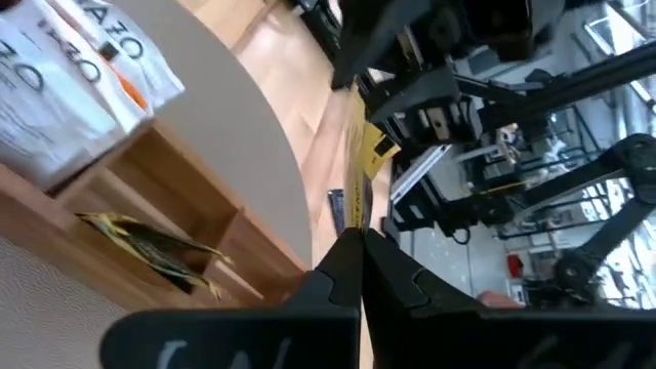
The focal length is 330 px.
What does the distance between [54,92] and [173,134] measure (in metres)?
0.074

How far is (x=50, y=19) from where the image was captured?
5.26 inches

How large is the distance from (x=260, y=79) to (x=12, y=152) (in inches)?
10.11

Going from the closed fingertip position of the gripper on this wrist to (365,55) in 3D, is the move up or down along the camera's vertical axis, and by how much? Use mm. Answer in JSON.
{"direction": "up", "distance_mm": 92}

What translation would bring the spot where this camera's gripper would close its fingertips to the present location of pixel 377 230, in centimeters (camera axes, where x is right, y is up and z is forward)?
(6.0, -4.5, 38.7)

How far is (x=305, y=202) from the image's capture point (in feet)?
1.202

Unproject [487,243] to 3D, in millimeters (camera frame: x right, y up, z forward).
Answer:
(2482, -888, 5234)

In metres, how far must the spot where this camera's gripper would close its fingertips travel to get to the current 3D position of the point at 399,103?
0.127

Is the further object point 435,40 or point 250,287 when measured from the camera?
point 250,287

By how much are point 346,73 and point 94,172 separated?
134mm

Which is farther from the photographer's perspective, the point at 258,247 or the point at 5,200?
the point at 258,247

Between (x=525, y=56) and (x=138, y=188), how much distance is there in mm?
258

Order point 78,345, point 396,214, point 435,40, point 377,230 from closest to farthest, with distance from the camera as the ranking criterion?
point 78,345, point 435,40, point 377,230, point 396,214

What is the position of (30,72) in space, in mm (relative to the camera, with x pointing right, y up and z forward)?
(-107, 41, 117)

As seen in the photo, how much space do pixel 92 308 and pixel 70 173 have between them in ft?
0.255

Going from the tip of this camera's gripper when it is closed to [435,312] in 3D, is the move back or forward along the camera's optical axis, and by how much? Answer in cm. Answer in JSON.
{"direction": "back", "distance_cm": 5.4}

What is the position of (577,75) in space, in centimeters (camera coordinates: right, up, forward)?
(35.9, 16.3, 47.8)

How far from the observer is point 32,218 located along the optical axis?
0.138 meters

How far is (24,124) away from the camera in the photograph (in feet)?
0.421

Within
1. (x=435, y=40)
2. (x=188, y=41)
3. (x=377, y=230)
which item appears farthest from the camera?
(x=377, y=230)

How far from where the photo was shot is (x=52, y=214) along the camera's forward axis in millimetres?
137

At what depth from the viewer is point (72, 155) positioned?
0.464ft

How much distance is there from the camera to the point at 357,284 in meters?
0.068

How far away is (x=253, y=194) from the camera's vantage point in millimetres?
305

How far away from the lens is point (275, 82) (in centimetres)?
38.4

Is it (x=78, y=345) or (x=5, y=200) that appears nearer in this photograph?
(x=5, y=200)

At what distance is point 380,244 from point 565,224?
5.844 m
